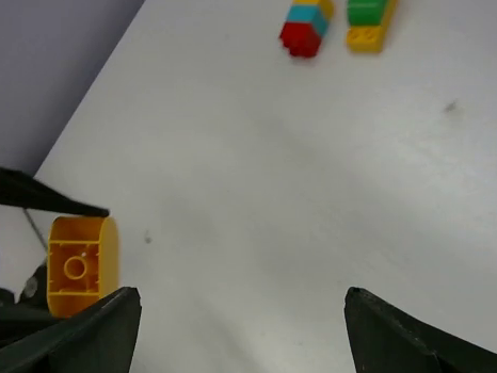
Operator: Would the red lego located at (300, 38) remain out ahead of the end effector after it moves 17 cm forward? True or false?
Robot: True.
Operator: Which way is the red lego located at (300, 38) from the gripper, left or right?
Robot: Right.
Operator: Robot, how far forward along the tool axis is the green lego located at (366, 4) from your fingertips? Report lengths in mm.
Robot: 327 mm.
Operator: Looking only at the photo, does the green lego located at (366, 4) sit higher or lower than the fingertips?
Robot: Higher.
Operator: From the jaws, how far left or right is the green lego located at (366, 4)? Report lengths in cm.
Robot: Right 11.2 cm.
